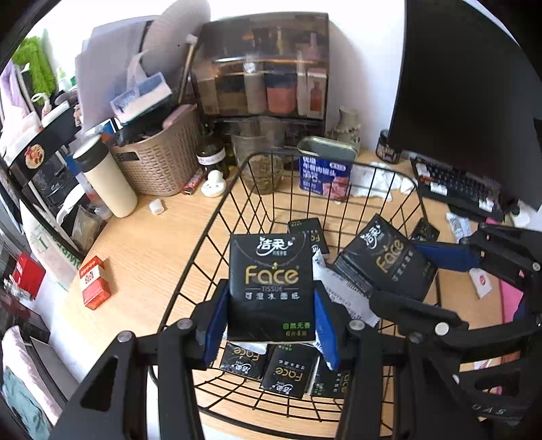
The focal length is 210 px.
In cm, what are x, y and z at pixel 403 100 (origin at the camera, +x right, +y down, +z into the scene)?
(19.8, -19.0, 21.2)

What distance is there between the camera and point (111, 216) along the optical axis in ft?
1.200

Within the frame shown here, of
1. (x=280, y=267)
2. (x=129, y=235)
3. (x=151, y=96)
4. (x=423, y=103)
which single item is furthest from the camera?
(x=129, y=235)

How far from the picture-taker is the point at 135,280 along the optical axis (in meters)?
0.272

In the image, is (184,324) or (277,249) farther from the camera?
(277,249)

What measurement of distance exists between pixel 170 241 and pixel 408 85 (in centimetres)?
43.9

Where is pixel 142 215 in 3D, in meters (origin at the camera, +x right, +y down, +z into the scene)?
(-0.248, -0.029, 0.356)

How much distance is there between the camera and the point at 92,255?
0.306 metres

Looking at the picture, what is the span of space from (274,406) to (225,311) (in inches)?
6.71

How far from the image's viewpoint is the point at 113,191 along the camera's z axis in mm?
307

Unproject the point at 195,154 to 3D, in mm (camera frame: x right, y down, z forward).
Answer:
(-144, -149, 375)

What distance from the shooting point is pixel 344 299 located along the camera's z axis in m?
0.117

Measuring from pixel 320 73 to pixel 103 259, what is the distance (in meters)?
0.485

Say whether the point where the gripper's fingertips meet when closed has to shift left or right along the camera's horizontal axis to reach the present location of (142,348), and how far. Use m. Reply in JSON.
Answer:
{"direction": "left", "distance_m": 0.050}

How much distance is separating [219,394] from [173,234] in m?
0.250

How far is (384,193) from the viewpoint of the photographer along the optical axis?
1.075ft

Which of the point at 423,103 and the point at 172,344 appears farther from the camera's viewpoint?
the point at 423,103

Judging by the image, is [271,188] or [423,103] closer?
[423,103]

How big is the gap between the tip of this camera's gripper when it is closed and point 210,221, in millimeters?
85

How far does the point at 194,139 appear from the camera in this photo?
35.5cm

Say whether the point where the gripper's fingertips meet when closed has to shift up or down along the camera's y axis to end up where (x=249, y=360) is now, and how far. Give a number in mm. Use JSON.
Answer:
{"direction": "down", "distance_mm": 98}

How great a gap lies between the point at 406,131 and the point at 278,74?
0.715 feet

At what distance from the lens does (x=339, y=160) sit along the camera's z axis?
0.837 feet

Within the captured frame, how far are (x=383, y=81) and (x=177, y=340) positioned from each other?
500mm

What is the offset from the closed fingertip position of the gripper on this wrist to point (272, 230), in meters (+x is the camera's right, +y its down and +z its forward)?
(0.006, -0.034, 0.181)

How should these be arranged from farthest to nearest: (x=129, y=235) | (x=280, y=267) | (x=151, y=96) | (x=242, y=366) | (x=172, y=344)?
(x=129, y=235) → (x=151, y=96) → (x=242, y=366) → (x=280, y=267) → (x=172, y=344)

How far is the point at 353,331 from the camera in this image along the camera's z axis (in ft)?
0.227
